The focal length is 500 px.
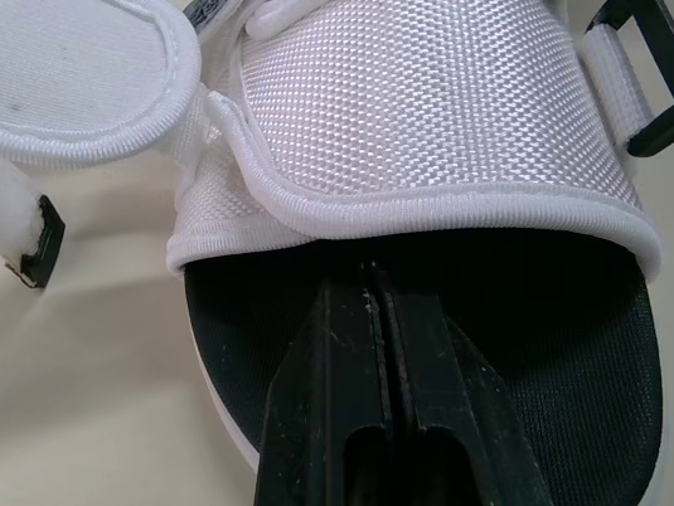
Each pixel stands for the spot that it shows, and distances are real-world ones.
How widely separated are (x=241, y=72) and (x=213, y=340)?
0.063 meters

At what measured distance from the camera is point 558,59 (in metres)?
0.099

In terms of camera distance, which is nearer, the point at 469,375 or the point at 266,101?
the point at 469,375

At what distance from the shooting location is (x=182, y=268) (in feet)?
0.379

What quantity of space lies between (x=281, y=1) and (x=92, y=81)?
4.5cm

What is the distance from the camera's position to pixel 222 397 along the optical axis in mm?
100

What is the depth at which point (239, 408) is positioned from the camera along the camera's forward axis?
9.7cm

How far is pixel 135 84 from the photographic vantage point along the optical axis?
3.72 inches

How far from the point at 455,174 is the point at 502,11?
0.042 meters

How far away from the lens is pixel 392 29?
0.310ft

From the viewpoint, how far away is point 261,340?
0.334 ft

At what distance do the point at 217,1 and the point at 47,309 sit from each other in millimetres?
123

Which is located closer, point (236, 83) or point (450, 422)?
point (450, 422)

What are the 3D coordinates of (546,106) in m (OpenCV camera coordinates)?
(0.039, -0.027, 0.090)

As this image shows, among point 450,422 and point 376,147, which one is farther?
point 376,147

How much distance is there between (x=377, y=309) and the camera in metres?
0.073

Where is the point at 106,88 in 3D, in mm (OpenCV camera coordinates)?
(-45, -32, 92)

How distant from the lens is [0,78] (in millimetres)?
85

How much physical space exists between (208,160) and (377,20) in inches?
1.98

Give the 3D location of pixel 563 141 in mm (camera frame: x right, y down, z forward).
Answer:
(40, -20, 87)

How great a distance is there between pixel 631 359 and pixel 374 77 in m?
0.073
